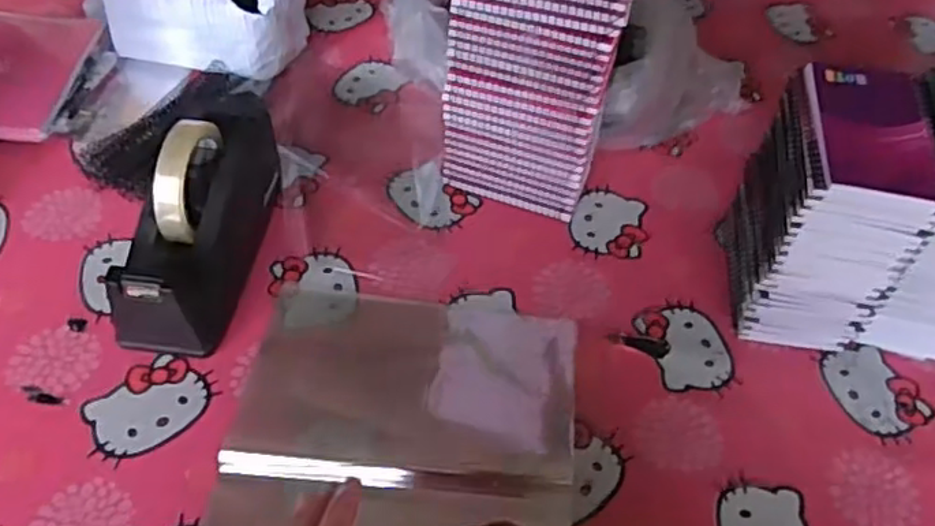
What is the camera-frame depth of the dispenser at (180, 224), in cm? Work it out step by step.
Opposite edges: (254, 94), (145, 350)
True span across the line of sight ≈ 23.0 cm
Span in pixels = √((254 - 145)² + (350 - 94)²) = 278 px
Focal length ≈ 770 px
Depth = focal length × true span / span in pixels = 770 × 23.0 / 278 = 63.7 cm
